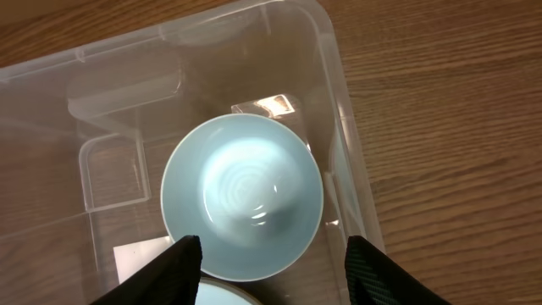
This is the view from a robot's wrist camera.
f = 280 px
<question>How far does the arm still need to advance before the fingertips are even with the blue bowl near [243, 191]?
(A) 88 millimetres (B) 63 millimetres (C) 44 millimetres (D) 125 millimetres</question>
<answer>(D) 125 millimetres</answer>
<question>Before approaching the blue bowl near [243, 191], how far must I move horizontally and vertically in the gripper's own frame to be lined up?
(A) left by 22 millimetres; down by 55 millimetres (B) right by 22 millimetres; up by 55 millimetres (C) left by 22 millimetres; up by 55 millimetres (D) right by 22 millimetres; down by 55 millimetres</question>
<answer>(A) left by 22 millimetres; down by 55 millimetres</answer>
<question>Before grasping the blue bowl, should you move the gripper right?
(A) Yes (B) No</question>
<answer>(B) No</answer>
